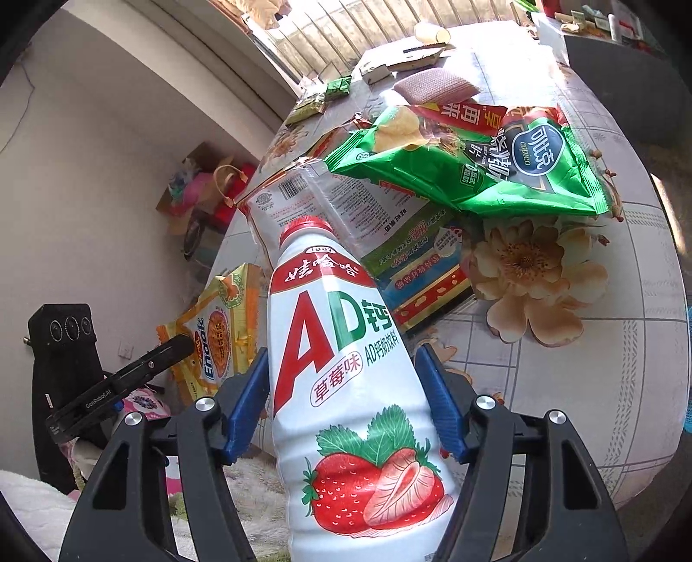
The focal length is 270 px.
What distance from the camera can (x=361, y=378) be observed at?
82 mm

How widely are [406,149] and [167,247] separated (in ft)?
5.545

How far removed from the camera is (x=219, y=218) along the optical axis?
1144 millimetres

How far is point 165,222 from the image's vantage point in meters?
1.359

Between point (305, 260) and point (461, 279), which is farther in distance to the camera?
point (461, 279)

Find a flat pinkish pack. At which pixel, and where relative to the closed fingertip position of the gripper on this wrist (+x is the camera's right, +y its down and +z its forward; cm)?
(437, 84), offset (11.7, -28.8, 11.8)

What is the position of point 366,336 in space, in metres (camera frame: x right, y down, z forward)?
(0.009, 0.019, 0.096)

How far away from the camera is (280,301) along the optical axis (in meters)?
0.115

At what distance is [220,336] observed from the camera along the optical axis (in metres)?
0.159

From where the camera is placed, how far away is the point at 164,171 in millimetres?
1285

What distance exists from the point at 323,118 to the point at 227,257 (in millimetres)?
309

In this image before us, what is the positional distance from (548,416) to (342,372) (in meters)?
0.075

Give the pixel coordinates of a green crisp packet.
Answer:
(476,164)

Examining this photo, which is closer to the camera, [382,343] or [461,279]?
[382,343]

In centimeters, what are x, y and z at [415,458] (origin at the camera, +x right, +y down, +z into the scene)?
(2.3, 5.5, 7.0)

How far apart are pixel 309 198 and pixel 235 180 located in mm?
1071

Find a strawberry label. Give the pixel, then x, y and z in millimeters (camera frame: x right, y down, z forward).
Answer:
(342,389), at (0, 33, 80)

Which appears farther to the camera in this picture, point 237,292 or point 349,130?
point 349,130

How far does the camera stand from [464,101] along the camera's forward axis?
0.807 feet

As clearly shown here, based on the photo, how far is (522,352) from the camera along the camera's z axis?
140mm
